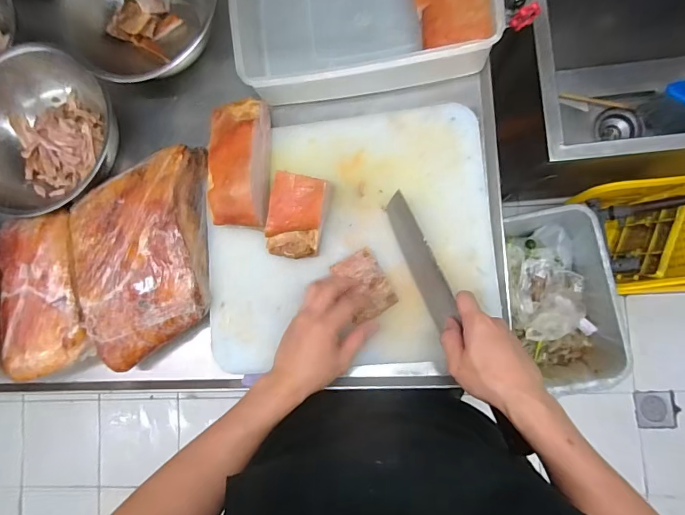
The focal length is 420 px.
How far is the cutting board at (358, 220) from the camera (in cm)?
57.4
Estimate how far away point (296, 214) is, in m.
0.517
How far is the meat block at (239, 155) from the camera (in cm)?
56.7
